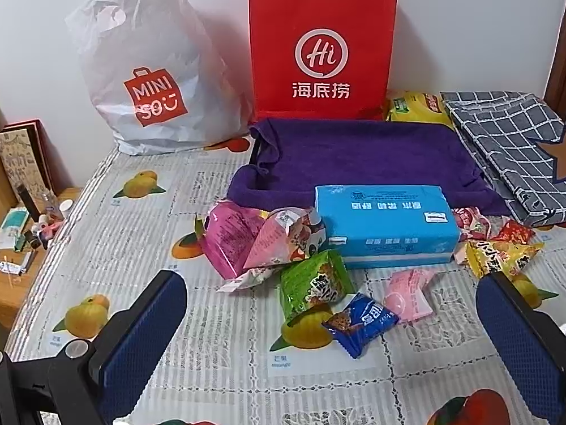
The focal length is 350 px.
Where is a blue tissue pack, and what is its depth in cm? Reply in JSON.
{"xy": [374, 224], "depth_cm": 35.8}
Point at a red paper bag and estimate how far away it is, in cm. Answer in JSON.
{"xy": [321, 35], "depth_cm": 51.5}
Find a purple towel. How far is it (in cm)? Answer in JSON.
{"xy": [302, 155], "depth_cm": 56.1}
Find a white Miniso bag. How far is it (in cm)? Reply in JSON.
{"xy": [154, 71], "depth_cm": 46.2}
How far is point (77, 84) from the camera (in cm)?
59.9
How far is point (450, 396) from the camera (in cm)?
25.4
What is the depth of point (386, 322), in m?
0.305
